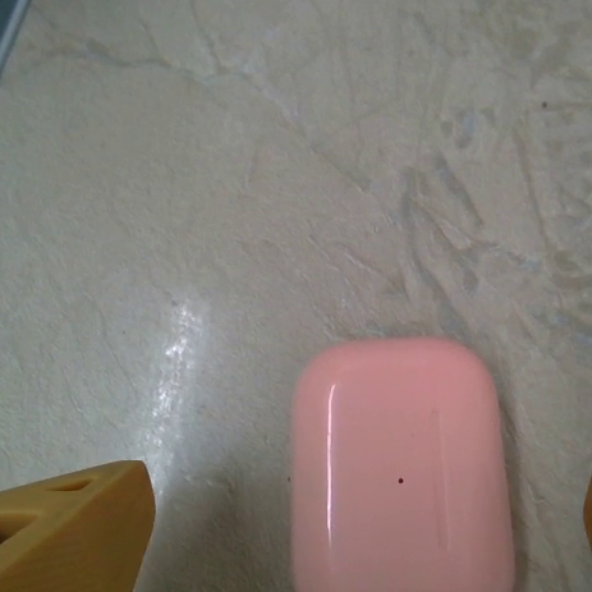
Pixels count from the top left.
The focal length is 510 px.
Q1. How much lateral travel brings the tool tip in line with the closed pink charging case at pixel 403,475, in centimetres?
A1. 0.7 to the right

